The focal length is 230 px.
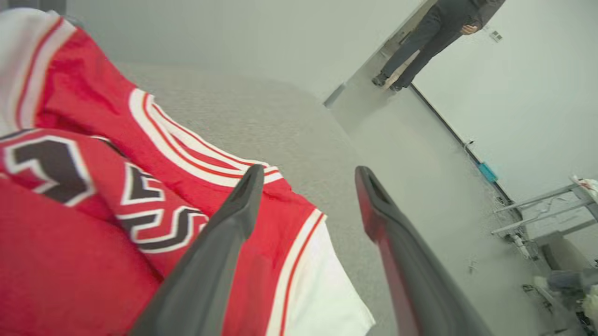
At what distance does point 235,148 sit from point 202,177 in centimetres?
6.9

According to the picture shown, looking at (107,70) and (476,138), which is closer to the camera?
(107,70)

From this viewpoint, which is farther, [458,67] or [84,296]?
[458,67]

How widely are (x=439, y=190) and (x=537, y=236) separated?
1.524 meters

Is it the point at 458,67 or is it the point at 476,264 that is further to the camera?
the point at 458,67

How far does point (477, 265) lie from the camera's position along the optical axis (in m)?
1.537

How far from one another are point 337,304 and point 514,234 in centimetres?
290.5

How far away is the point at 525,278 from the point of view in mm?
1913

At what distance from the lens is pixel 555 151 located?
2610 millimetres

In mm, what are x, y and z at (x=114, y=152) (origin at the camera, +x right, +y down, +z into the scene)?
(-122, -5, 148)

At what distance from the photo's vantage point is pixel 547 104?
2.543 meters

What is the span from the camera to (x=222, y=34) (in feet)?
1.917

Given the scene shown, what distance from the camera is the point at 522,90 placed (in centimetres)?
263.9

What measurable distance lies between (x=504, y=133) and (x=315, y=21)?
335.2cm

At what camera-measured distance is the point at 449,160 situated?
2520mm

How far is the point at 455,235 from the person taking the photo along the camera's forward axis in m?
1.586

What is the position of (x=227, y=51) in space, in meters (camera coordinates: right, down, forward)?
(-0.198, -0.305, 0.633)
